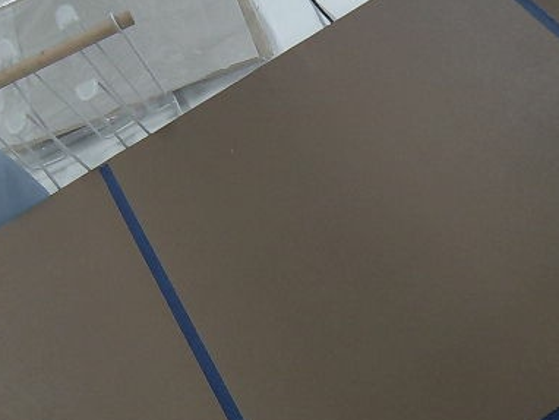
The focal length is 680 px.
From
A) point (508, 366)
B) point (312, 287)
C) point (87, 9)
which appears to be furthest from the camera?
point (87, 9)

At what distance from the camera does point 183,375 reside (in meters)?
0.523

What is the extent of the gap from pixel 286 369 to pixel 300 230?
0.115 m

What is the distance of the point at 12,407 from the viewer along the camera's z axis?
0.548m

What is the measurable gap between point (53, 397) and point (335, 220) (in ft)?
0.858

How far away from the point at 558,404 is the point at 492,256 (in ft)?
0.384

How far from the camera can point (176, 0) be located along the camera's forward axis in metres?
0.863

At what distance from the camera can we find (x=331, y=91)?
0.617 meters

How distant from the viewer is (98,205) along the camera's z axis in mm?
622

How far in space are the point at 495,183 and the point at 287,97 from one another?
0.679ft

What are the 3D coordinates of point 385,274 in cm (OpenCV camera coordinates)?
(8.2, 5.0, 51.9)

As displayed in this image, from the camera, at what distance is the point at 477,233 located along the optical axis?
1.689 ft

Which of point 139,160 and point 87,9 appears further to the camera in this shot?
point 87,9

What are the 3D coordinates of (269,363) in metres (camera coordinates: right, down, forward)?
(-0.007, 0.115, 0.510)

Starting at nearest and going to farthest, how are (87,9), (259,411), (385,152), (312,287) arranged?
(259,411), (312,287), (385,152), (87,9)

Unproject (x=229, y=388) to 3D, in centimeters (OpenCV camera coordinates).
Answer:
(-3.8, 13.3, 50.9)

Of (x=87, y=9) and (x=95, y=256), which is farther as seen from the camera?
(x=87, y=9)

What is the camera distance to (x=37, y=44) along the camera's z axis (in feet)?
2.928

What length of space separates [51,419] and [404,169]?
34.0cm

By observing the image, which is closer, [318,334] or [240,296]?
[318,334]

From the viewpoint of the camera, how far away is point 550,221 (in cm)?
50.3

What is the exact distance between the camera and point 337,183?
56.9 centimetres

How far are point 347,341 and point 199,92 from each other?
391mm
